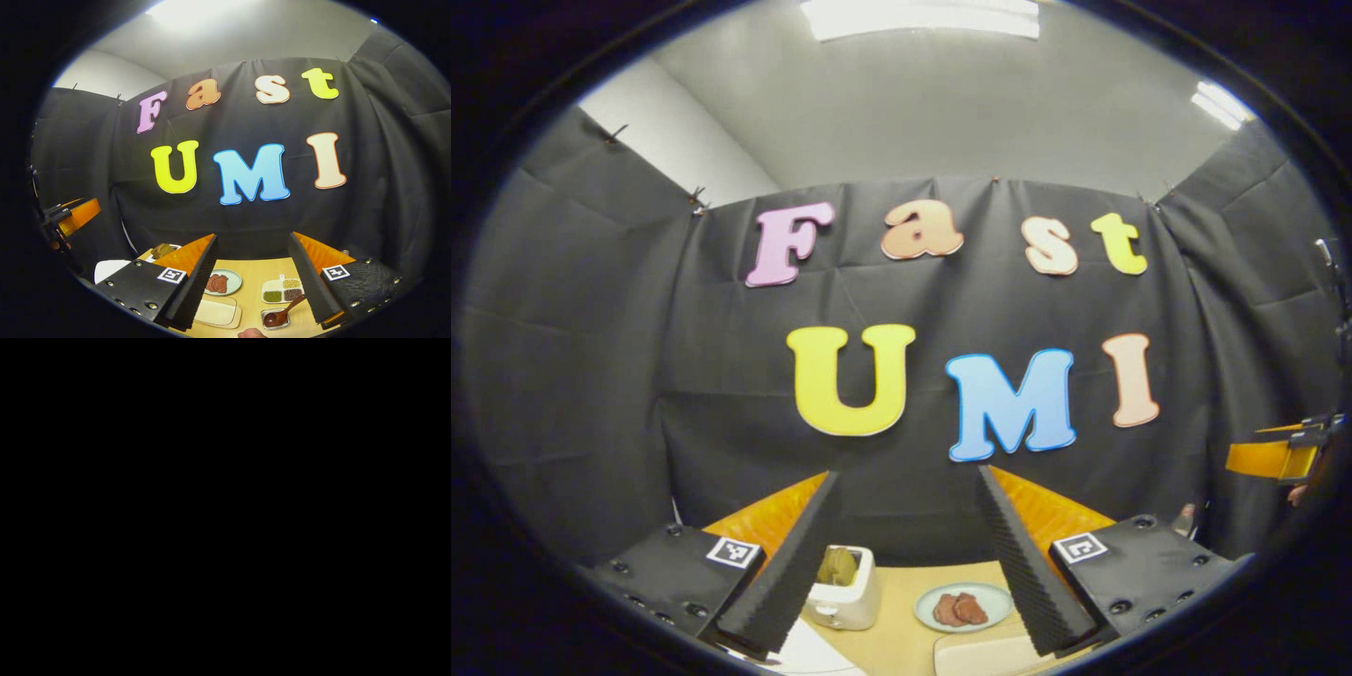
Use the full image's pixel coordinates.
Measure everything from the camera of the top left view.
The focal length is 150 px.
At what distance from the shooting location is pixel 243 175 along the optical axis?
2.484 ft

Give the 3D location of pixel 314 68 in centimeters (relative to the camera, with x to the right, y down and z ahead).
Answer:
(57.8, -82.6, 69.9)

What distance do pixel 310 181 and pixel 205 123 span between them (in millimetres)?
671

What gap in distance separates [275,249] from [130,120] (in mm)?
1413

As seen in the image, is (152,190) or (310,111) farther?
(152,190)

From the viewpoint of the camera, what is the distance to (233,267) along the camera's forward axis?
2.027 feet

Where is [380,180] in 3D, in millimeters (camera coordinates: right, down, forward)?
(786, 66, 465)

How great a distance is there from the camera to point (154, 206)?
0.873 metres

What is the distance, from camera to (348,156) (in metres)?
0.598

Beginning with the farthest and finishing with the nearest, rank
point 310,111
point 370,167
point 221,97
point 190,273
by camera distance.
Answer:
point 221,97, point 310,111, point 370,167, point 190,273

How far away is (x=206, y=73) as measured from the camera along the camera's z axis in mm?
873

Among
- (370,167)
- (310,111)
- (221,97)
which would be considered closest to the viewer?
(370,167)

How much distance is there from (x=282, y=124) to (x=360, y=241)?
88.8 centimetres

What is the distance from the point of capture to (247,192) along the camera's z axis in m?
0.745

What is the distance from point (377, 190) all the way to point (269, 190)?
1.986 ft

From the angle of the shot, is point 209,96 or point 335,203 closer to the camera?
point 335,203

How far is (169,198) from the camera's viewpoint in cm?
84.8

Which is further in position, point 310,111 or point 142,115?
point 142,115

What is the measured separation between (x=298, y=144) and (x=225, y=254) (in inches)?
31.78

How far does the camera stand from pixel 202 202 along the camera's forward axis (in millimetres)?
807

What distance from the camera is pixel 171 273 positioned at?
0.066m

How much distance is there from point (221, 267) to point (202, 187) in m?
0.507
